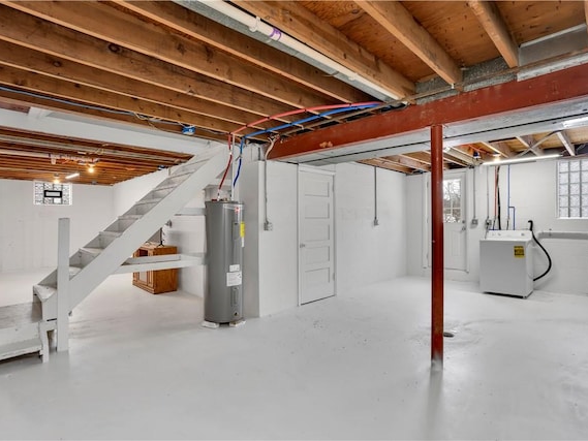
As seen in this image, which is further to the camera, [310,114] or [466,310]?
[466,310]

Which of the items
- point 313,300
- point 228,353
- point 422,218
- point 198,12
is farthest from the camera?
point 422,218

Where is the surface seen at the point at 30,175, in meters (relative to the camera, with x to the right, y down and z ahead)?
(-5.94, -1.02, 7.24)

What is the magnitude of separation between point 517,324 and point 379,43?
343 centimetres

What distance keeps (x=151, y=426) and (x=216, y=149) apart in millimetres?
3115

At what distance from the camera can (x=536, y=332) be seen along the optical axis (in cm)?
342

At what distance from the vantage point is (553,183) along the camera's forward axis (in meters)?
5.35

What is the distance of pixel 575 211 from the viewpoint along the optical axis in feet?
17.2

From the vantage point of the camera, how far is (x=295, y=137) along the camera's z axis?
3.98 m

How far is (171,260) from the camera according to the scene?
371 centimetres

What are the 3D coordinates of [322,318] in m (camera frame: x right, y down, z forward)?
(0.36, 1.22, 3.98)

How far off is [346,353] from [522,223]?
4.65m

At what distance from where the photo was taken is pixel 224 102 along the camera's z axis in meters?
2.99

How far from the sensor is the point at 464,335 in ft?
11.1

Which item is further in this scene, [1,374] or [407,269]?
[407,269]

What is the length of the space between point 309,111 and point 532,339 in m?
3.22

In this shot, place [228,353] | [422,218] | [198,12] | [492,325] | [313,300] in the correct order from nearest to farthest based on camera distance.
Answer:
[198,12]
[228,353]
[492,325]
[313,300]
[422,218]

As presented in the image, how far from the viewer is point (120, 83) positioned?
273 centimetres

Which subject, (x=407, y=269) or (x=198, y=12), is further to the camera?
(x=407, y=269)

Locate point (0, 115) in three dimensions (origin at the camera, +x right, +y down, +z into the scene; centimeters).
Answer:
(-298, -107, 327)

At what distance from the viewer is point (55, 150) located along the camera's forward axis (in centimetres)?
479

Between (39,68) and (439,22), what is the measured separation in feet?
9.42

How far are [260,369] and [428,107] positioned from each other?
2698 mm
